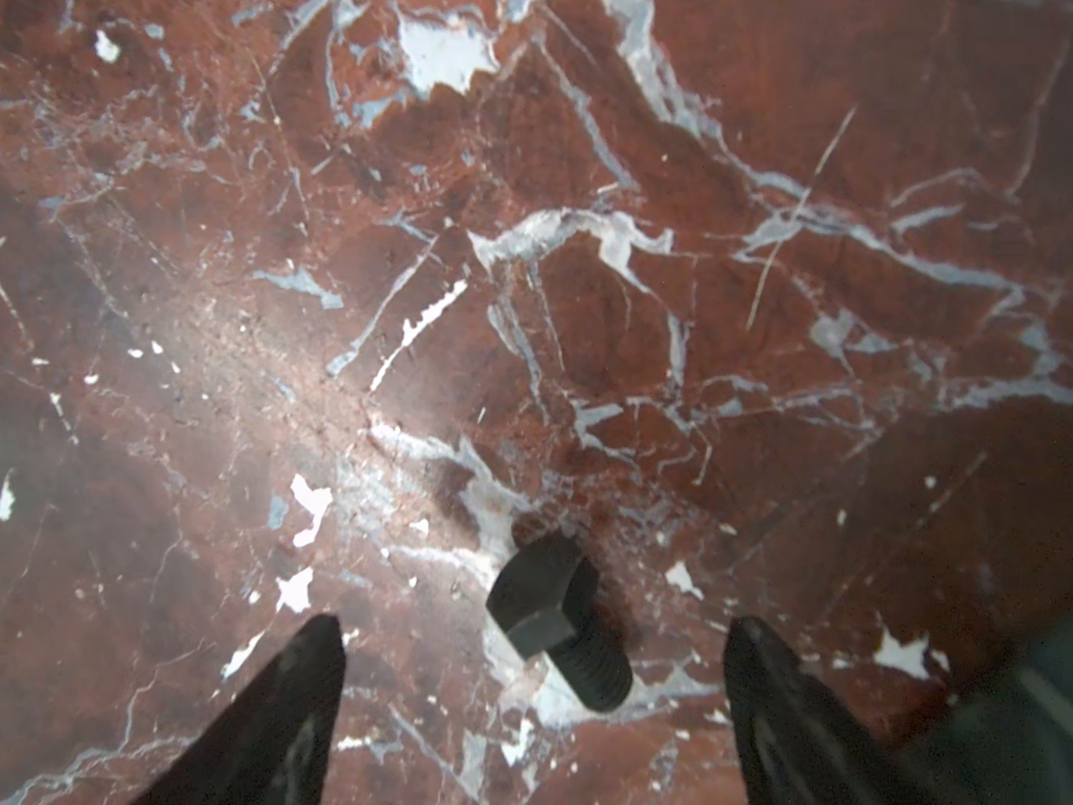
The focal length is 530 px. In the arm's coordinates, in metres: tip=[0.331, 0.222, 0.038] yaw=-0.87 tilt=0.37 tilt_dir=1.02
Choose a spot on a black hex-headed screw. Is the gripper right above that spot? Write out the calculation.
Black hex-headed screw: pixel (539, 603)
Spot straight below the gripper: (538, 611)
Error right in the image: about -0.001 m
Error up in the image: about 0.001 m
Image right, in the arm's axes = (cos(yaw), sin(yaw)) = (cos(-0.87), sin(-0.87)) = (0.645, -0.764)
Image up, in the arm's axes = (-sin(yaw), cos(yaw)) = (0.764, 0.645)
Move = error right * image right + error up * image up = -0.001 * (0.645, -0.764) + 0.001 * (0.764, 0.645) = (0.000, 0.001) m
Goal = tip + move = (0.331, 0.222) + (0.000, 0.001) = (0.331, 0.223) m
Distance to move = sqrt(0.000^2 + 0.001^2) = 0.001 m
Lined up (within 0.02 m)? 0.001 < 0.02, so yes
